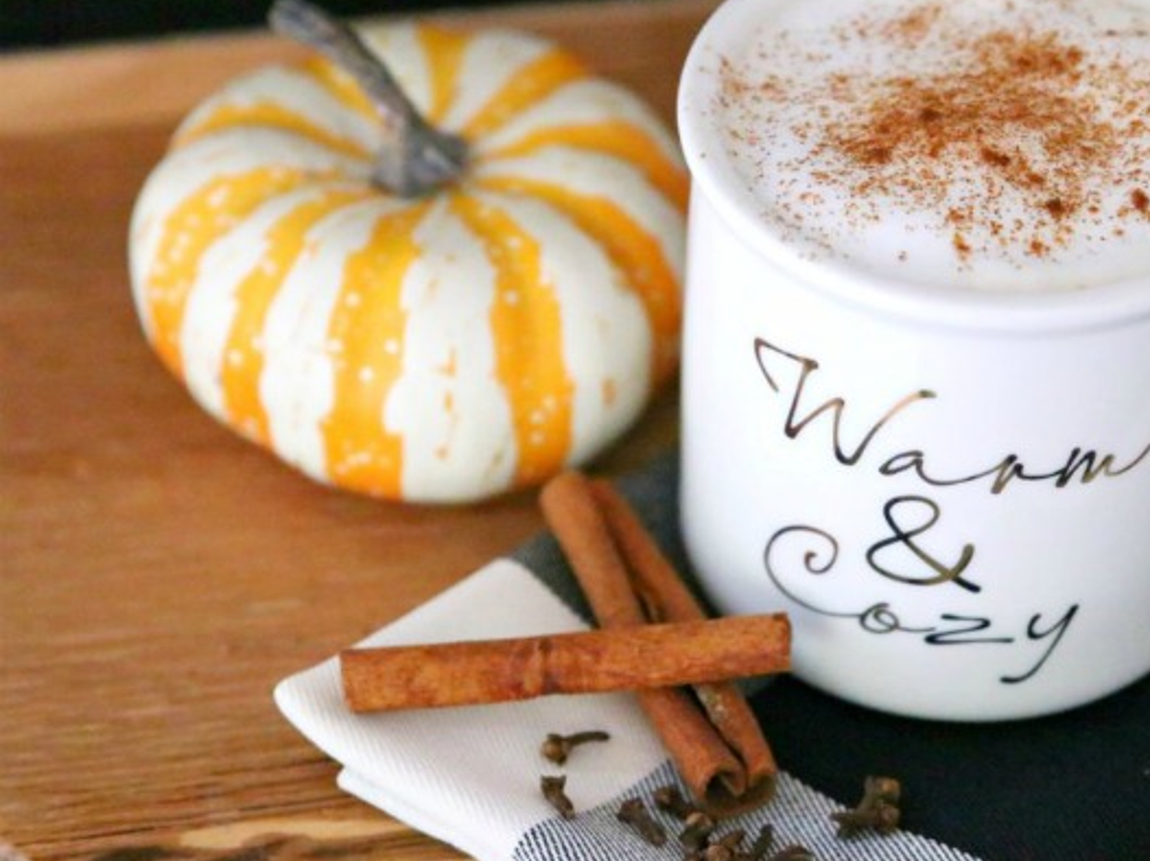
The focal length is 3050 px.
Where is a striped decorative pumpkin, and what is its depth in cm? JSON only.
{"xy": [416, 274], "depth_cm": 49.0}
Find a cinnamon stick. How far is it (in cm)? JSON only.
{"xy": [565, 665], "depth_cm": 46.0}
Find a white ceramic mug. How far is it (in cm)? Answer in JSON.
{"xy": [1022, 403], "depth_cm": 42.6}
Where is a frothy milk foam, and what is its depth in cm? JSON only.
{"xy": [989, 127], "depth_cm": 44.5}
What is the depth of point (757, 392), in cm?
44.5
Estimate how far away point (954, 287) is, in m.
0.417
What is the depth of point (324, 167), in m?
0.512
